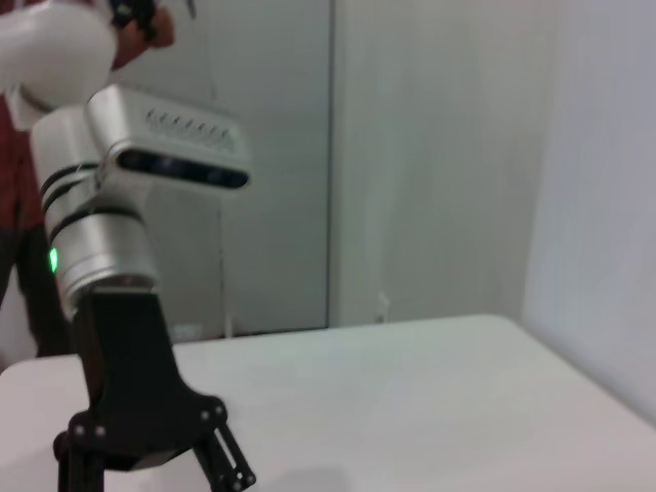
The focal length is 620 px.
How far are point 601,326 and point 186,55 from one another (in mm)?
1496

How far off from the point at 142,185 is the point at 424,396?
1.245 feet

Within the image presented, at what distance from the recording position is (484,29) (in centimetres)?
108.5

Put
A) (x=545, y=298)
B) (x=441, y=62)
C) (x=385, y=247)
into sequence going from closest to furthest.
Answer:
(x=545, y=298) < (x=441, y=62) < (x=385, y=247)

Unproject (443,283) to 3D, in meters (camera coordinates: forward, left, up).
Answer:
(1.271, -0.223, -0.073)

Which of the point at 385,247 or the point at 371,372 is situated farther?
the point at 385,247

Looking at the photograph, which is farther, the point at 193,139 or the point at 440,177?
the point at 440,177

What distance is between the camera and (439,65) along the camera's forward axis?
48.92 inches

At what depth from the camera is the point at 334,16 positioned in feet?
6.010

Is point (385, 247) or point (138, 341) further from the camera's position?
point (385, 247)

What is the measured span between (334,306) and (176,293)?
51.9cm

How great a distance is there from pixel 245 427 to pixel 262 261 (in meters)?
1.513

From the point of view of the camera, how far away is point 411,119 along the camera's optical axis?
137.4 centimetres

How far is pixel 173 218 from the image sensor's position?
6.427ft

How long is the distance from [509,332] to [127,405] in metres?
0.570

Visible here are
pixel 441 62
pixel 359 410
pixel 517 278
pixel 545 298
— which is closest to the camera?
pixel 359 410

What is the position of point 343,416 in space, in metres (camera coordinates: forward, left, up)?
(0.579, -0.009, -0.157)

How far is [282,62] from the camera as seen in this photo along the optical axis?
1858 millimetres

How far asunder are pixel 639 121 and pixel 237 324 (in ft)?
5.529

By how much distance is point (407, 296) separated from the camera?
146.5cm

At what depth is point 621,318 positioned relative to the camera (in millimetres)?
623

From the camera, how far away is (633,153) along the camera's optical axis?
59.6 centimetres

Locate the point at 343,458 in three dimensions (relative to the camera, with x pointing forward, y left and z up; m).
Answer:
(0.520, -0.008, -0.176)
